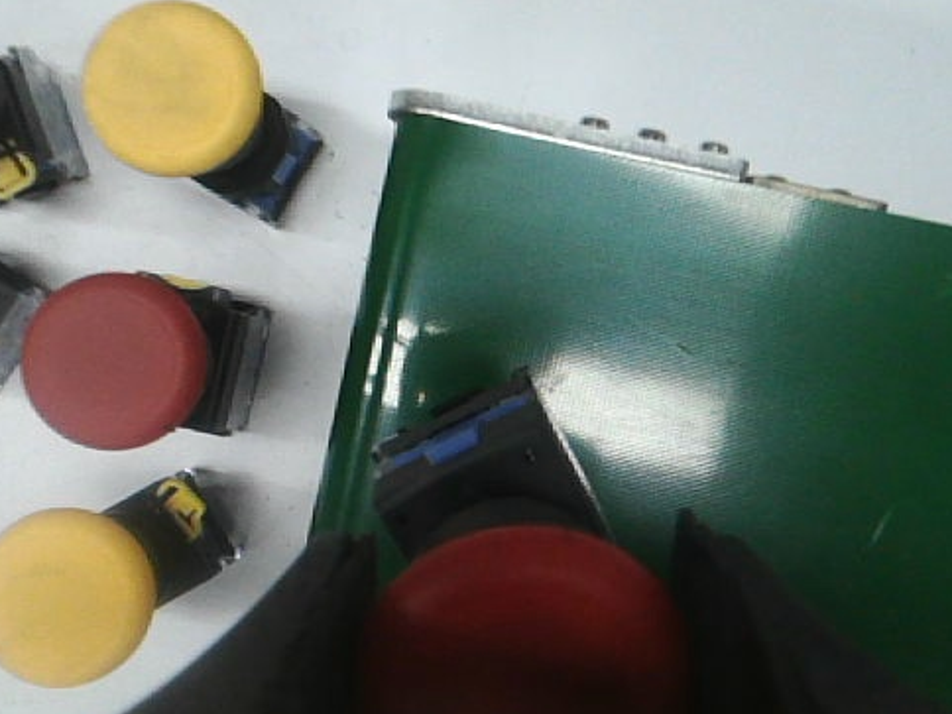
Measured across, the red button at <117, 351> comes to 0.038 m.
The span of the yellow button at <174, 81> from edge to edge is 0.037 m.
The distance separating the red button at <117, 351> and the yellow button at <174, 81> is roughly 0.058 m.
